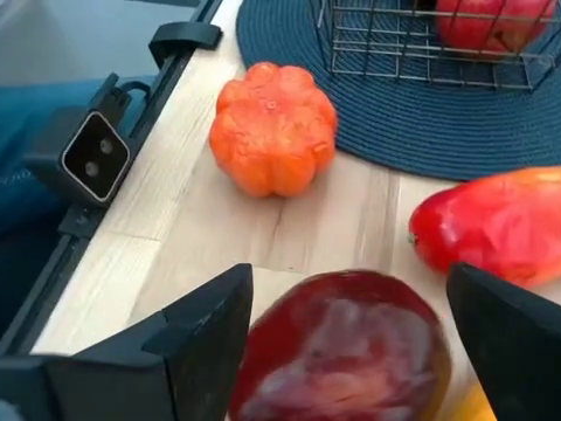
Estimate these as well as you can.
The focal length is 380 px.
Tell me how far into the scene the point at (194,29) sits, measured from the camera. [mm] 331
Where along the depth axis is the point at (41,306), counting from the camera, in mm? 226
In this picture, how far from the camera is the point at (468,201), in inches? 6.9
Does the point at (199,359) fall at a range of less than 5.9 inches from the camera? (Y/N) Y.
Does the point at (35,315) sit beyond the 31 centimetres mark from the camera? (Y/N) N.
